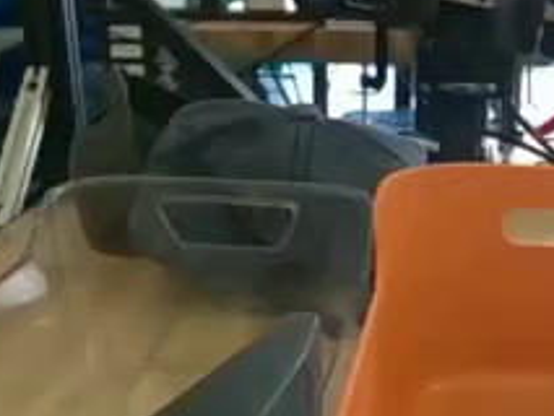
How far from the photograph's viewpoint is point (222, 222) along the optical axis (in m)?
0.567

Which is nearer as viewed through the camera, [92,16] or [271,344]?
[271,344]

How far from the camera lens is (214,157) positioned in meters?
0.582

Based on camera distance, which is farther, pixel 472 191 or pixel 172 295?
pixel 172 295

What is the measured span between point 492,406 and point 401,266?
91mm

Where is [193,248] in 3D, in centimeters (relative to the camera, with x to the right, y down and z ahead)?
(-5.2, 2.7, 57.3)

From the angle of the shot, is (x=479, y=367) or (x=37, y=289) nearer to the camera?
(x=479, y=367)

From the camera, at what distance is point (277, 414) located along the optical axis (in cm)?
7.9

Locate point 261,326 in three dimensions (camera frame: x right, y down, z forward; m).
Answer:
(-0.008, 0.072, 0.524)

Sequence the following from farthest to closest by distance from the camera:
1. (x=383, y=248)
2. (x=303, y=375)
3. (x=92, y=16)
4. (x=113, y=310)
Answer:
(x=92, y=16)
(x=113, y=310)
(x=383, y=248)
(x=303, y=375)

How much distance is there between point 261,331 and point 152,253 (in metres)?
0.113

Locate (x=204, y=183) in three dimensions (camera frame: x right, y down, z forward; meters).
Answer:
(-0.044, -0.015, 0.551)

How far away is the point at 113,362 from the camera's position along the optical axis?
498 mm

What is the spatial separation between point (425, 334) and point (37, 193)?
0.484 m

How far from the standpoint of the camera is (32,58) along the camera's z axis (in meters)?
0.799

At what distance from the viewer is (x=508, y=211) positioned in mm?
418

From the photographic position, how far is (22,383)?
48.4cm

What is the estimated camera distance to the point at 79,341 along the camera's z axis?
525 millimetres

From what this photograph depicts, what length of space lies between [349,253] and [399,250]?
0.121m

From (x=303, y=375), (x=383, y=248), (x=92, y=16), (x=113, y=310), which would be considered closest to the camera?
(x=303, y=375)

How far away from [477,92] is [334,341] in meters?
0.204

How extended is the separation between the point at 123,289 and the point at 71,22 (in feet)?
1.014

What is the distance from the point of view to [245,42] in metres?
1.748
